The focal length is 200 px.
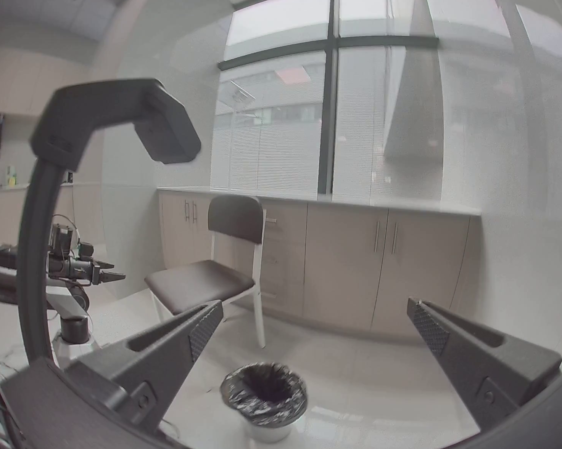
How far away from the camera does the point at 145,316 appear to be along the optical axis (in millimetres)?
1127

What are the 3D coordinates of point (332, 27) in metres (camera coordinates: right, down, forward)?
(0.362, -1.578, 1.089)

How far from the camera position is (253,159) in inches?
65.00

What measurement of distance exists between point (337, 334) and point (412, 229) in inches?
29.74

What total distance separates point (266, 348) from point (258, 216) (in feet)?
2.363

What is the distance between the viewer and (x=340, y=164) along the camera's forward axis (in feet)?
4.308

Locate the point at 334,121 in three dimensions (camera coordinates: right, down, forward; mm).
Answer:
(365, -729, 1249)

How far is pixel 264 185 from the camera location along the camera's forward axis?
5.391ft

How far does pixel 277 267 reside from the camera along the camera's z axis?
42.93 inches

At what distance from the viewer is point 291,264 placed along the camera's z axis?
104.8 centimetres

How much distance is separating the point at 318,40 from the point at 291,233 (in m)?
1.563

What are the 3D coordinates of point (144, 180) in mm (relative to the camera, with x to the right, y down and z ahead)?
(-1050, -305, 1338)

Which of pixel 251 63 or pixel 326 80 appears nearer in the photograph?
pixel 326 80

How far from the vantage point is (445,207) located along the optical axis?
28.75 inches

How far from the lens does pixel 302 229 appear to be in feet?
3.211

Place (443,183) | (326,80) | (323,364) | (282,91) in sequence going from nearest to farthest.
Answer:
(323,364)
(443,183)
(326,80)
(282,91)

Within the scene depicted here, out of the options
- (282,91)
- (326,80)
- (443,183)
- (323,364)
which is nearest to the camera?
(323,364)

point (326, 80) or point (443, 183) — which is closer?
point (443, 183)

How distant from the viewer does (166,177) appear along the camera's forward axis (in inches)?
59.31

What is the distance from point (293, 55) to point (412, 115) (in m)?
1.114

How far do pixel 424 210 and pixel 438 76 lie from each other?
1128 mm

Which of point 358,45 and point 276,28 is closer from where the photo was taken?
point 358,45

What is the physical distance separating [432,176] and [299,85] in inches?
48.62
